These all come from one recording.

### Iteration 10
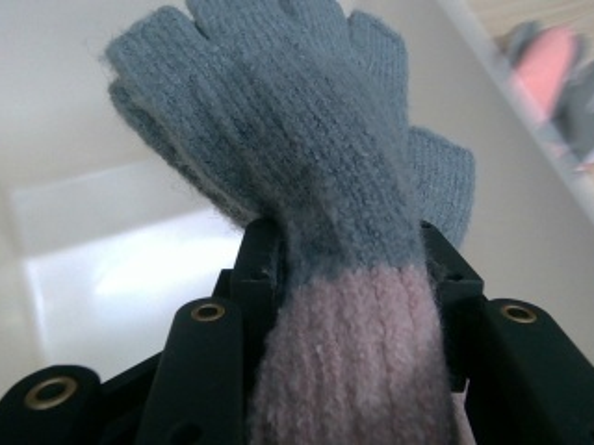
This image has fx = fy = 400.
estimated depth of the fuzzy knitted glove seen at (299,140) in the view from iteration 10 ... 3.4in

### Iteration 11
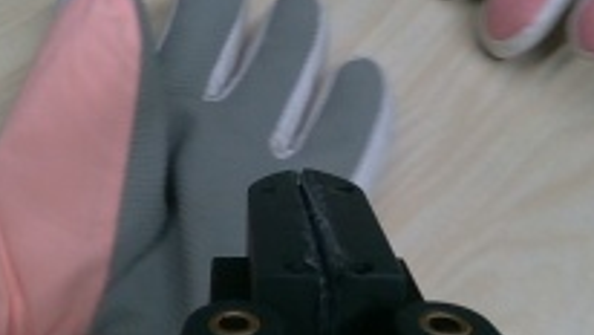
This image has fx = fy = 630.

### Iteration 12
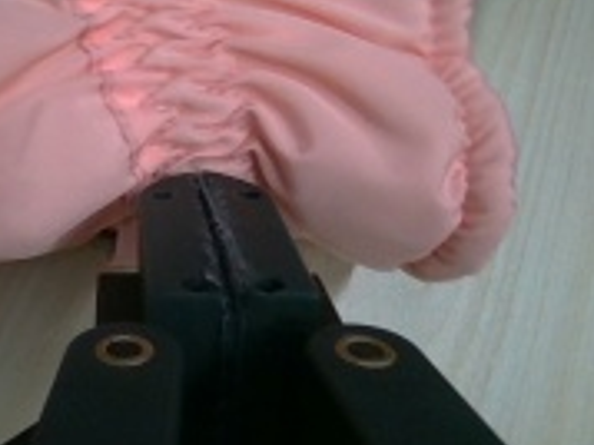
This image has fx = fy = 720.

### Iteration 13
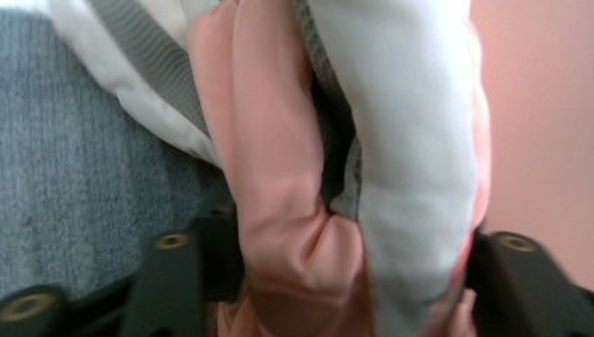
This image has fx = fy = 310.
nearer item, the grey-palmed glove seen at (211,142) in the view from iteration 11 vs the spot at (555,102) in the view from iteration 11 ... the grey-palmed glove seen at (211,142) in the view from iteration 11
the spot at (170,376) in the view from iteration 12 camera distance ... 2.6in
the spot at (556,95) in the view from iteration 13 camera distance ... 11.0in
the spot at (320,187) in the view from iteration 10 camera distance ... 3.3in
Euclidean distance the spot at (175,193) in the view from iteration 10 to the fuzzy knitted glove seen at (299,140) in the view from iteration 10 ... 7.5in
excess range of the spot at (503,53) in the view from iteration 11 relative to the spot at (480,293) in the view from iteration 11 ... 1.9in
